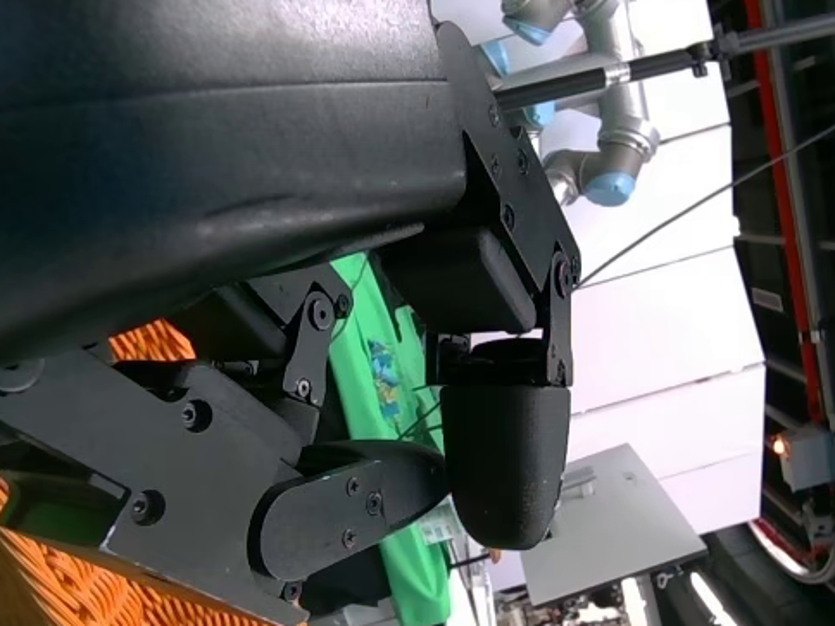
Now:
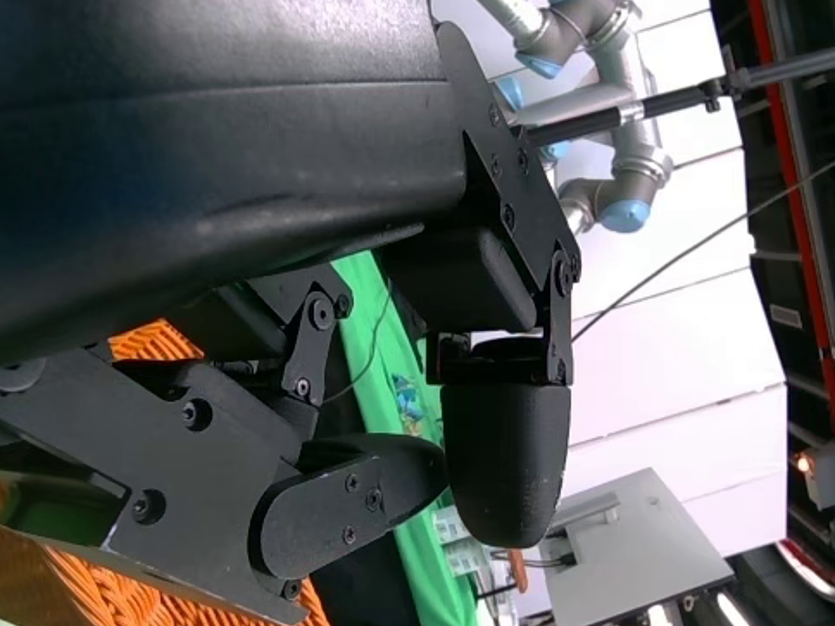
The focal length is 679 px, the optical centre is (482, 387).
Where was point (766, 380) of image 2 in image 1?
[746, 360]
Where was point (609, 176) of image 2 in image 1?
[595, 148]
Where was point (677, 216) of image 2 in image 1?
[660, 187]
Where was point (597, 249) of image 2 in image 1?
[582, 222]
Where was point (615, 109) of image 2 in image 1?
[600, 70]
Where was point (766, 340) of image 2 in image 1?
[747, 322]
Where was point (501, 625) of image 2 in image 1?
[474, 596]
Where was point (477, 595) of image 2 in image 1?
[449, 564]
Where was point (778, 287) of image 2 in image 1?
[761, 270]
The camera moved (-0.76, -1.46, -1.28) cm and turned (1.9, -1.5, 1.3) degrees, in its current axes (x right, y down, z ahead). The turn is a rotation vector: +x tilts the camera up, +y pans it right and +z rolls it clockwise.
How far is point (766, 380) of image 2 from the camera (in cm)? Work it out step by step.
Same point in image 1: (746, 360)
Lens distortion: small
Corrected for the turn = (746, 360) rotated by (-1.9, 1.5, -1.3) degrees = (766, 376)
Disparity in y = 376 - 380 = -4 px, too small to triangulate
Depth by eye ~ 213.8 cm
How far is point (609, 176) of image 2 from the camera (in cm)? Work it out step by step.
Same point in image 1: (595, 148)
Lens distortion: small
Corrected for the turn = (595, 148) rotated by (-1.9, 1.5, -1.3) degrees = (607, 169)
Disparity in y = 169 - 176 = -7 px, too small to triangulate
Depth by eye ~ 170.8 cm
